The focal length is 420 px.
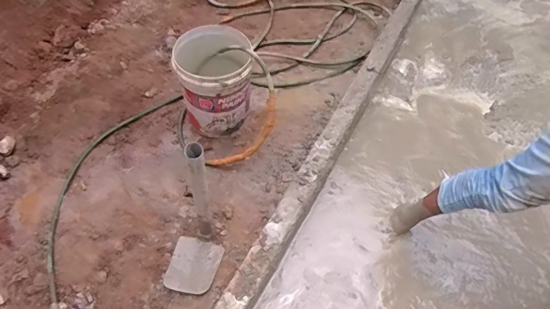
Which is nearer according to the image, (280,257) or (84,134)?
(280,257)

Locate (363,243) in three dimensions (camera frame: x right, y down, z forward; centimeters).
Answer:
(29.1, 29.4, 140.1)

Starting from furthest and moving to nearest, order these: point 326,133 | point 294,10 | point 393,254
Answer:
point 294,10
point 326,133
point 393,254

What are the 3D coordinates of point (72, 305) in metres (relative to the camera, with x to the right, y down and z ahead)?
(-0.682, 0.507, 1.368)

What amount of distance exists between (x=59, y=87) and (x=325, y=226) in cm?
142.9

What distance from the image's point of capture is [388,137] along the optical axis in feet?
5.572

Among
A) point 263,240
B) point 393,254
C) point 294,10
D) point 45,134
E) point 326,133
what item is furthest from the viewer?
point 294,10

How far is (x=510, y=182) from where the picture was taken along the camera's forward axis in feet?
3.509

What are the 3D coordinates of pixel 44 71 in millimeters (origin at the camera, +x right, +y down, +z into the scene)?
(-1179, -423, 2074)

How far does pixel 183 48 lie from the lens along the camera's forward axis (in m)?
1.633

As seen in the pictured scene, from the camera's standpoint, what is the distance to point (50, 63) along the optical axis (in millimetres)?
2063

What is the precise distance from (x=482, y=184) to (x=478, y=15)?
1316mm

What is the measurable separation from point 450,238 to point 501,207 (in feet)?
1.222

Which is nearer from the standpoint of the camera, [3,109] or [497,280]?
[497,280]

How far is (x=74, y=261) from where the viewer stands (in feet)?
4.760

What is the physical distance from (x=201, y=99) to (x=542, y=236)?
4.297ft

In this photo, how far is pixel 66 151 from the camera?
1749mm

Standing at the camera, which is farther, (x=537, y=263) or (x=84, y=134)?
(x=84, y=134)

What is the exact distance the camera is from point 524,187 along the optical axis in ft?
3.416

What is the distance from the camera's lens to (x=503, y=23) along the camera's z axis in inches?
82.34

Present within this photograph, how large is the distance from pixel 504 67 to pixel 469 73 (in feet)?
0.511

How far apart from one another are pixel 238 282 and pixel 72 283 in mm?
634

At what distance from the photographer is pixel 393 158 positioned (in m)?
1.633
